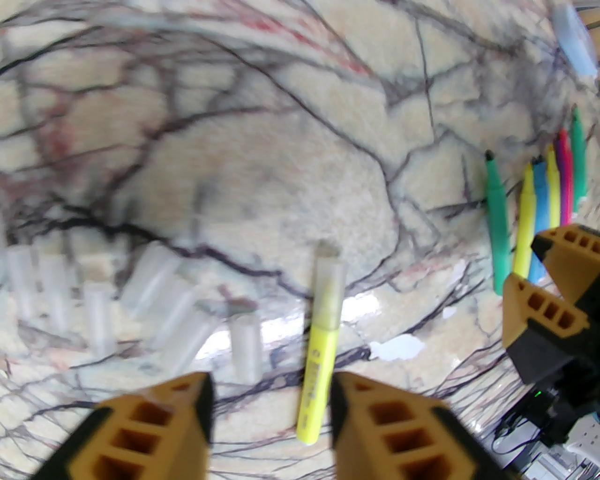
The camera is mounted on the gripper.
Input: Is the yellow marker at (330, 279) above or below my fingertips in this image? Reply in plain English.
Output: In the image, the yellow marker at (330, 279) is above the fingertips.
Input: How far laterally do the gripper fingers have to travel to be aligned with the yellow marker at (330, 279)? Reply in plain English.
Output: The horizontal offset in the image from the tool tip to the yellow marker at (330, 279) is 3.6 cm to the right.
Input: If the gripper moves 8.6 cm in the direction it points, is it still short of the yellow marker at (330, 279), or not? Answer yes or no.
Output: No.
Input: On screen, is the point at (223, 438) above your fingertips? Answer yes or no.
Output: No.
